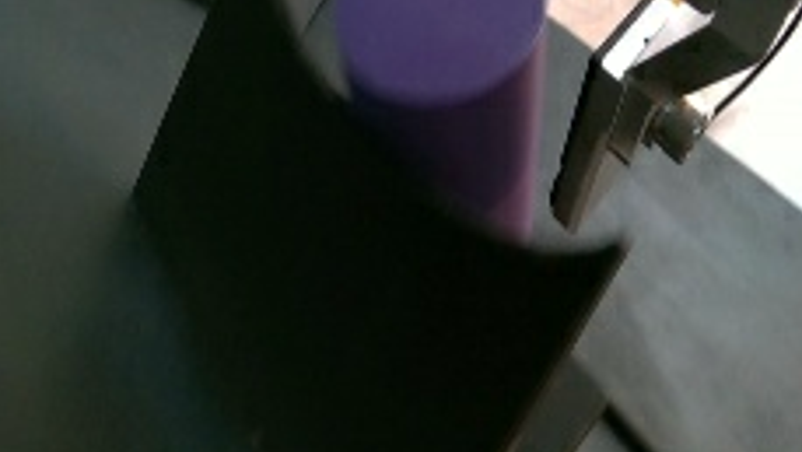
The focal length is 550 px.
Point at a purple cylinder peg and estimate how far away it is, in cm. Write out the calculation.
Position in the image: (439, 26)
Opposite edges: (348, 78), (541, 78)
Apparent span = 541 − 348 = 193 px
Real span ≈ 4.3 cm
Distance = focal length × real span ÷ apparent span = 550 × 4.3 ÷ 193 = 12.3 cm
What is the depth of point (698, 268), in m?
0.344
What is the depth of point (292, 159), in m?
0.132
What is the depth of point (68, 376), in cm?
10.4
